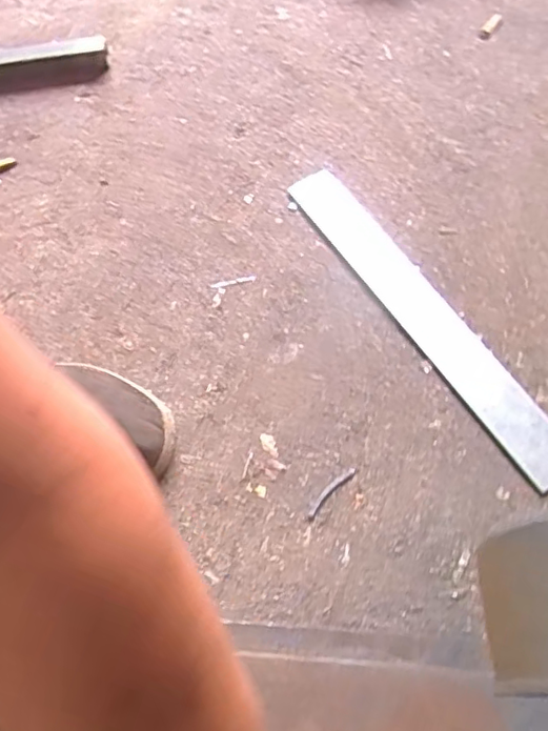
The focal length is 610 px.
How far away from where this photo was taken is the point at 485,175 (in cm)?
68.7

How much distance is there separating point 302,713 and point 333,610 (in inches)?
3.84

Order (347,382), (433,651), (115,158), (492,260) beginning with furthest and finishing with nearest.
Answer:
(115,158), (492,260), (347,382), (433,651)

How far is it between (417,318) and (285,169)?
9.36 inches

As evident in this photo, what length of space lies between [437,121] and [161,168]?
331 mm

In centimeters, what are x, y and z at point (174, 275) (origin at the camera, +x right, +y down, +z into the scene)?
(-10.3, -9.3, 62.7)

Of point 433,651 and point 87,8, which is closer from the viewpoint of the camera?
point 433,651

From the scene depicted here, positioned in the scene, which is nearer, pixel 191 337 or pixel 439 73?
pixel 191 337

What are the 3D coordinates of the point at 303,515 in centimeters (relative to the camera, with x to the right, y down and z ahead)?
(2.4, 12.5, 50.3)

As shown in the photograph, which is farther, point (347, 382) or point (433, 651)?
point (347, 382)

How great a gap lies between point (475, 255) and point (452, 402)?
17.3 cm

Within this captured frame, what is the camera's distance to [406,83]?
762 millimetres

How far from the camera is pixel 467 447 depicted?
53.1 cm

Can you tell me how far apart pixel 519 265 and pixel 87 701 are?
0.572 meters

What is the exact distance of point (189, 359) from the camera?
57.7 centimetres

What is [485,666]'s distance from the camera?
39.2cm

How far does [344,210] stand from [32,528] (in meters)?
0.551

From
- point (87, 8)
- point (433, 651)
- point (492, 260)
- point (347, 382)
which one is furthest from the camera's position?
point (87, 8)

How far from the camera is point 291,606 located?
0.471 metres

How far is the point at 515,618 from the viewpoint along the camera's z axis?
0.189 meters

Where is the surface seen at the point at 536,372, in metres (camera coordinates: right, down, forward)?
(0.244, 0.007, 0.570)

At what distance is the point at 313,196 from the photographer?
0.665 metres

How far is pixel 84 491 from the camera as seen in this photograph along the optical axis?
0.179 m
